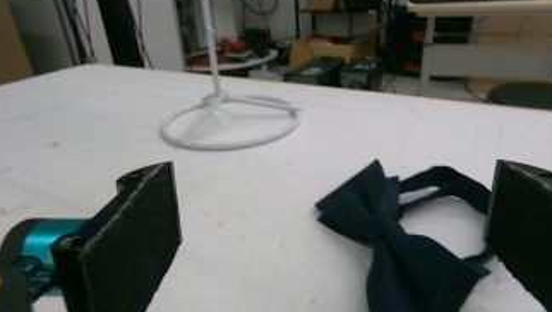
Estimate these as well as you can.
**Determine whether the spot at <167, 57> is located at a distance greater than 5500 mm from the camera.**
No

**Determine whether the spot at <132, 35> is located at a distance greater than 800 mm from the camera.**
Yes

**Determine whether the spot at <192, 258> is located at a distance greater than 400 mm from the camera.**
No

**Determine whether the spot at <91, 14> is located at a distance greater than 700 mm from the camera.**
Yes

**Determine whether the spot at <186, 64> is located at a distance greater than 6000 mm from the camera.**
No

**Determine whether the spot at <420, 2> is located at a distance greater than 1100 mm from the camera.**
Yes

